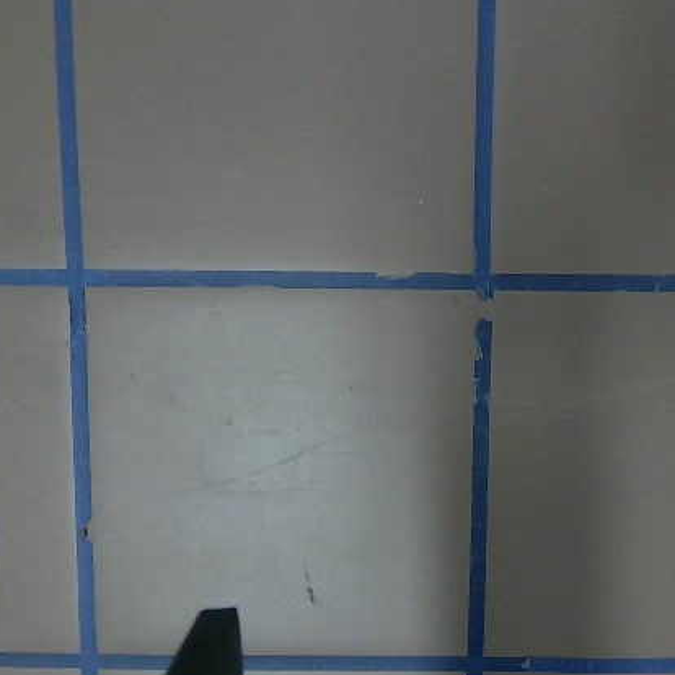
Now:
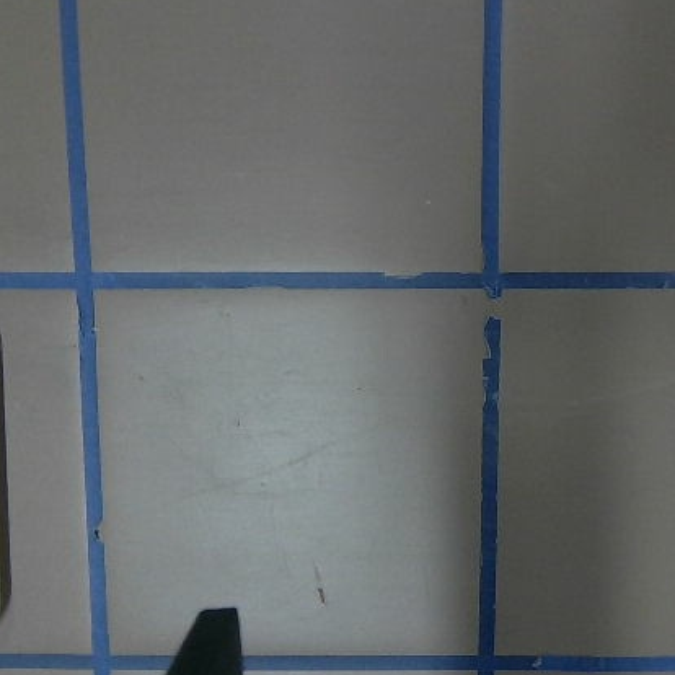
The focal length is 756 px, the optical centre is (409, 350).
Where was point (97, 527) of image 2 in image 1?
[85, 525]
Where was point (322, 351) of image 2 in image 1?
[313, 350]
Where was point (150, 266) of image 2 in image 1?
[142, 264]
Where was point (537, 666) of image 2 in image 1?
[526, 667]
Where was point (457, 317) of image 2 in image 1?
[448, 318]
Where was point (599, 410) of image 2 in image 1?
[589, 411]
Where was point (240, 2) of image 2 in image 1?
[235, 2]
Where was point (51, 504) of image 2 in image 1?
[40, 502]
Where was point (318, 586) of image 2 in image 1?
[308, 585]
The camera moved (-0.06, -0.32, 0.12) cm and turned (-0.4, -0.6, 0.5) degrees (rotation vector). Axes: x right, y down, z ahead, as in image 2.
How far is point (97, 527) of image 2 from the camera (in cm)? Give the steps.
Match in image 1: (85, 525)
Lens distortion: small
Without the rotation = (85, 525) rotated by (0.4, 0.6, -0.5) degrees = (96, 521)
Parallax in y = 521 - 527 = -6 px, too small to triangulate
Depth by eye: about 46.7 cm
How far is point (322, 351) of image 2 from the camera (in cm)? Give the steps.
Match in image 1: (313, 350)
Lens distortion: small
Without the rotation = (313, 350) rotated by (0.4, 0.6, -0.5) degrees = (321, 346)
Parallax in y = 346 - 351 = -5 px, too small to triangulate
Depth by eye: about 45.3 cm
